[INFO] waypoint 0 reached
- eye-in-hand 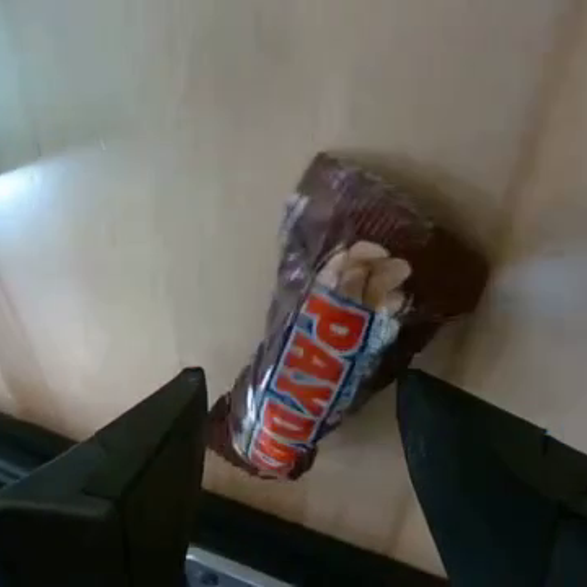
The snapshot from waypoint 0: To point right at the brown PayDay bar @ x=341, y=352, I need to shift 0.3 in to the right and 0.4 in up.
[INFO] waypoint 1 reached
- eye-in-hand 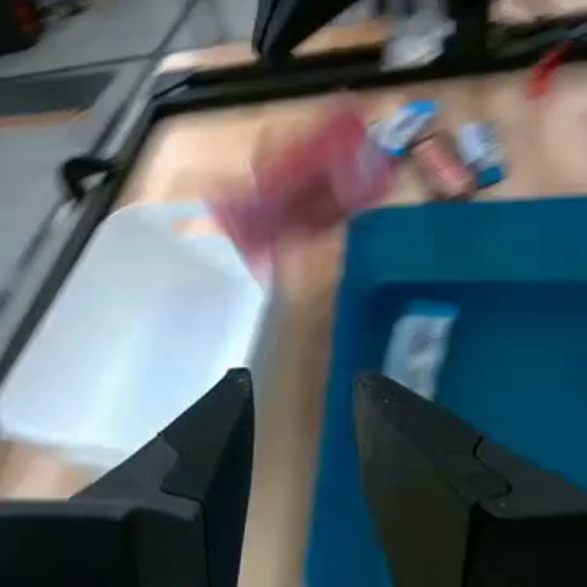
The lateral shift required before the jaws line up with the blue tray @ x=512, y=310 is 6.5 in to the right.
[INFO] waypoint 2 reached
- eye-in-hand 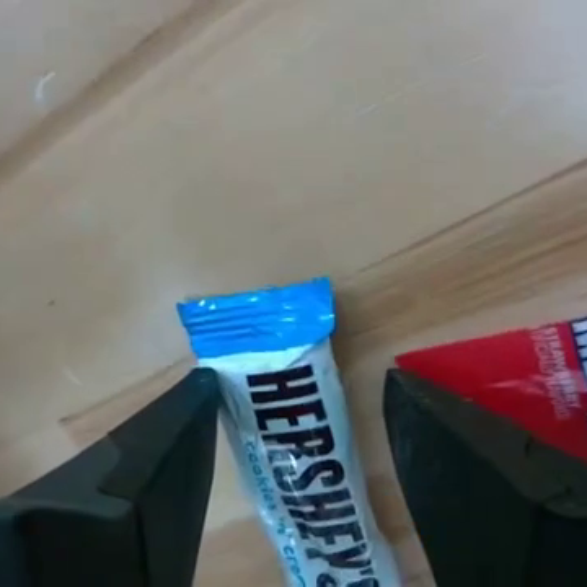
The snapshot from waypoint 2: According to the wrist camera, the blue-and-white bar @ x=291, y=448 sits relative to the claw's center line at 0.2 in down.
